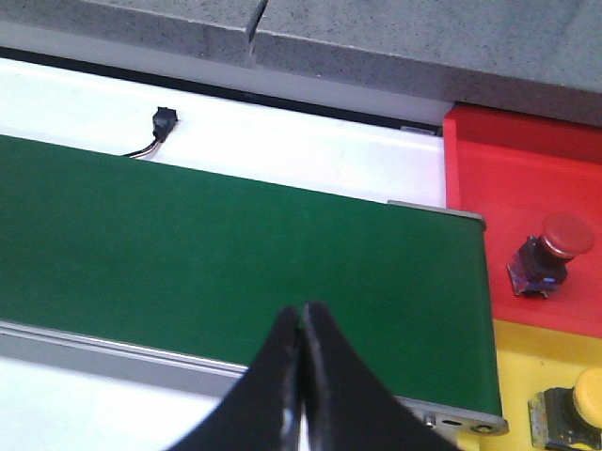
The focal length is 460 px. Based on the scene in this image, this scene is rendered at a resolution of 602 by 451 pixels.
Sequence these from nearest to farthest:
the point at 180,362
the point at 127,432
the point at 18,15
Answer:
the point at 180,362 < the point at 127,432 < the point at 18,15

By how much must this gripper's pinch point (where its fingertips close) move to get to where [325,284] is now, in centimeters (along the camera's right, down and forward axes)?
(1.6, 1.6, 20.3)

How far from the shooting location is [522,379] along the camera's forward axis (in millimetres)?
362

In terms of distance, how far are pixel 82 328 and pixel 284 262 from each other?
5.29 inches

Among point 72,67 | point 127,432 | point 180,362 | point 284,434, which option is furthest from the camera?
point 72,67

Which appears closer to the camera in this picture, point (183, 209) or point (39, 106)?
point (183, 209)

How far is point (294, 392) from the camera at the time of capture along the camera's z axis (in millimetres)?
78

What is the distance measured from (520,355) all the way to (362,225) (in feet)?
0.543

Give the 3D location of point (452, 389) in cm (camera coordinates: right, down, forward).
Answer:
(9.4, 10.6, 28.3)

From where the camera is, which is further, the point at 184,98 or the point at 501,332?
the point at 184,98

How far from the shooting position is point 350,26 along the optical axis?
47.7 cm

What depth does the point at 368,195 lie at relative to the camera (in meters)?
0.465

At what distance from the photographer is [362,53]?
0.455 meters

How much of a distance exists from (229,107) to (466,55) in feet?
0.838

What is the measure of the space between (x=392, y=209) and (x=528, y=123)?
0.227 metres

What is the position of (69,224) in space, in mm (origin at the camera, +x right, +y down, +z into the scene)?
(-163, 7, 332)

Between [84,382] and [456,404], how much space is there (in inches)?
10.02

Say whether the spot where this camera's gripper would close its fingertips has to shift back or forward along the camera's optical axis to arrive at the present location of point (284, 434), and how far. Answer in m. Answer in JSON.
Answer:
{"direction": "back", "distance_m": 0.053}

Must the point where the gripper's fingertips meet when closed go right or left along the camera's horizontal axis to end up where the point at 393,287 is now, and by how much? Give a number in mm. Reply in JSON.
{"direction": "right", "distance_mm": 64}

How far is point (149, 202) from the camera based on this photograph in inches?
13.73

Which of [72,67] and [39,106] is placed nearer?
[39,106]

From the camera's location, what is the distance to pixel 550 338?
1.177ft

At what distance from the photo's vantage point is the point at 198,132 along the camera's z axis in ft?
1.641

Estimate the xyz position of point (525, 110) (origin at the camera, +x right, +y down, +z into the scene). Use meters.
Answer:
(0.229, -0.105, 0.472)

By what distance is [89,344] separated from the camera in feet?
0.941

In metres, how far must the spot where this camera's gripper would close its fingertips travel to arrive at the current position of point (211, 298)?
0.201

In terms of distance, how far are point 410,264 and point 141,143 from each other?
307 mm
